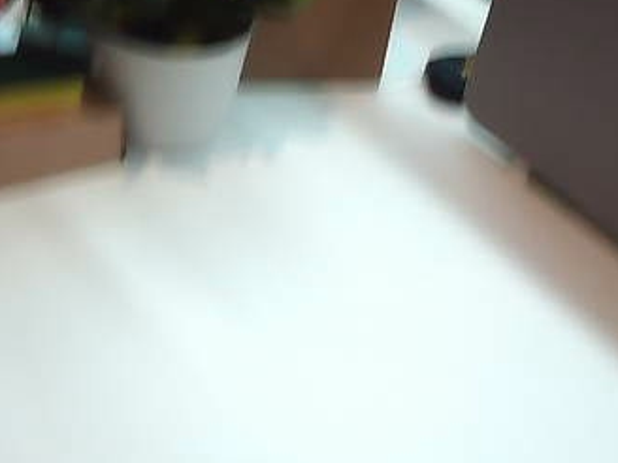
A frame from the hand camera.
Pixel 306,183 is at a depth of 87 cm.
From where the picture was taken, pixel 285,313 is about 73 cm away.
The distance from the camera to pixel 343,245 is 80 cm.
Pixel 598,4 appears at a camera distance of 76 cm.
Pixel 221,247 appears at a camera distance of 78 cm.
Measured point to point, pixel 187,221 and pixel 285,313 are 14 cm apart.
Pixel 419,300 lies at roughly 76 cm from the camera.
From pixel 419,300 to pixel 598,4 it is 31 cm.
